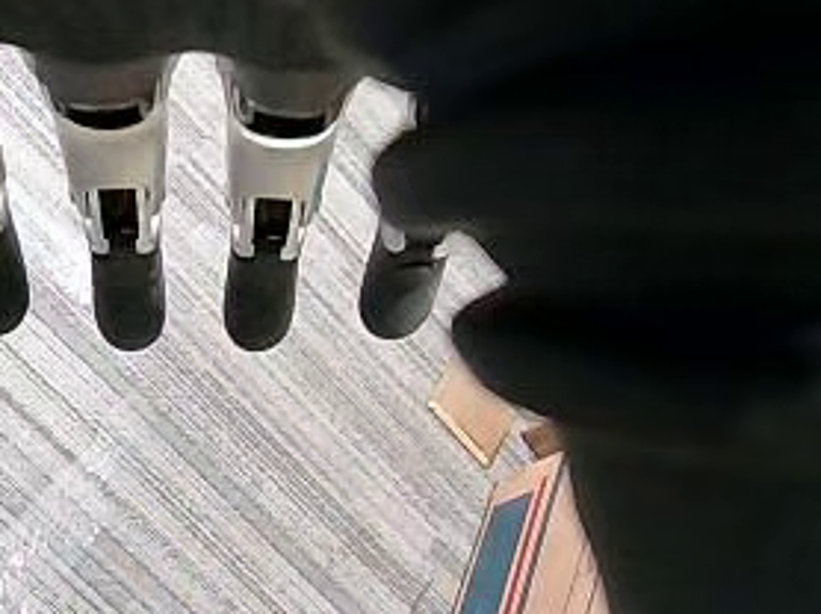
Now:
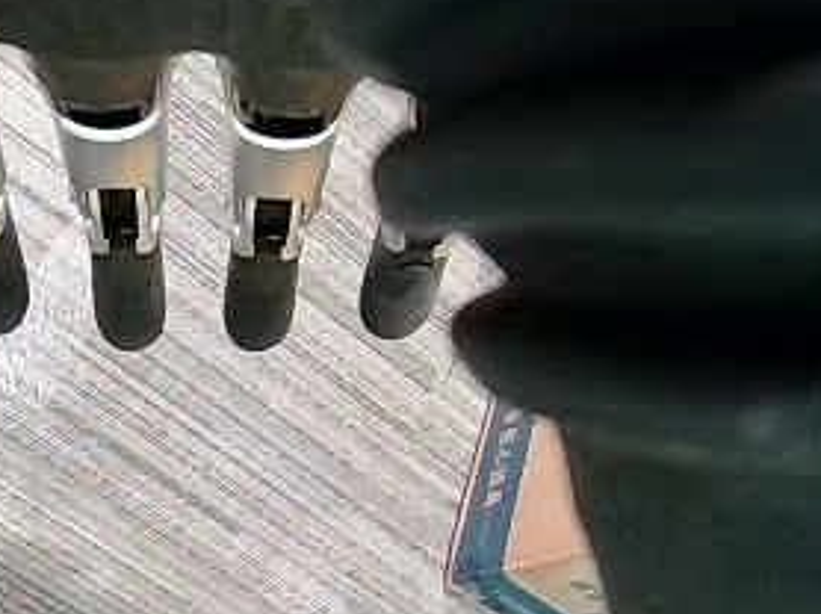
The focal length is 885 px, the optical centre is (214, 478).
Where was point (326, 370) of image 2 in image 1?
out of view
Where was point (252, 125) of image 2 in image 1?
on the gripper
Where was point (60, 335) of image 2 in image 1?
[49, 559]
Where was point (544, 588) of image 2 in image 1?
out of view
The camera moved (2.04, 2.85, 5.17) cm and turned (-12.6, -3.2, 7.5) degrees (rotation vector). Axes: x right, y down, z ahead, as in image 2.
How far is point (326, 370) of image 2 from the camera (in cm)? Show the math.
Match in image 1: out of view, so can't triangulate
Depth by eye ≈ 72.8 cm
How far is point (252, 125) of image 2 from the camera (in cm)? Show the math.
Match in image 1: it moves with the camera, so can't triangulate
Depth by eye ≈ 12.9 cm
